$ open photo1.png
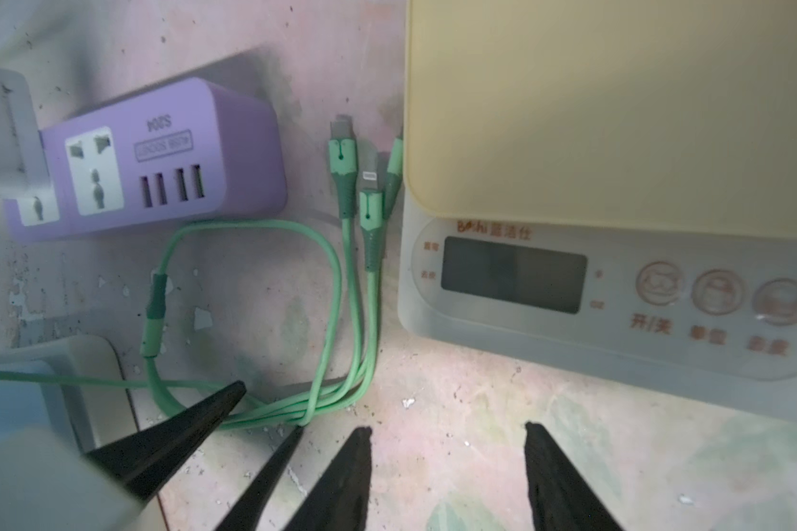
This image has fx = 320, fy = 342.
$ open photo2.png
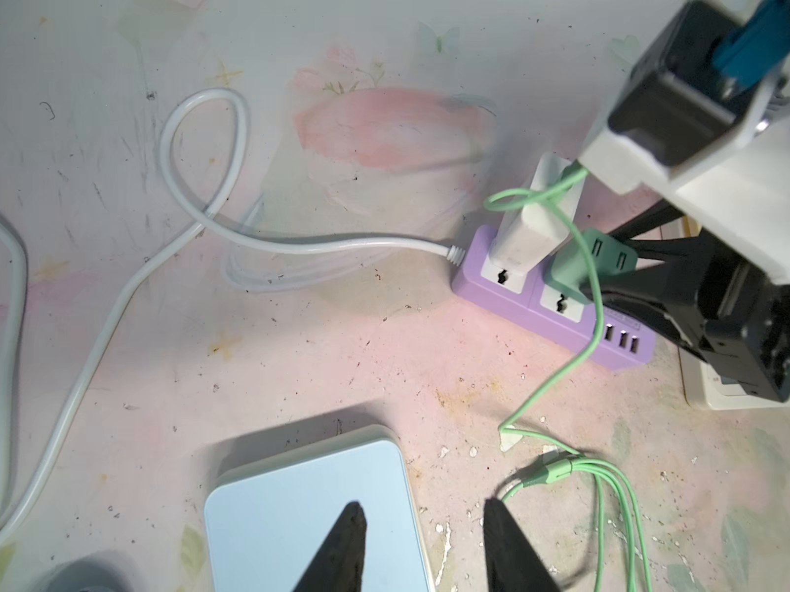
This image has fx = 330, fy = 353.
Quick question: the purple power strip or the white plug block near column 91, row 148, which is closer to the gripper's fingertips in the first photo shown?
The purple power strip.
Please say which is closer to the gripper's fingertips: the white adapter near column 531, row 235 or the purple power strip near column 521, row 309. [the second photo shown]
The white adapter.
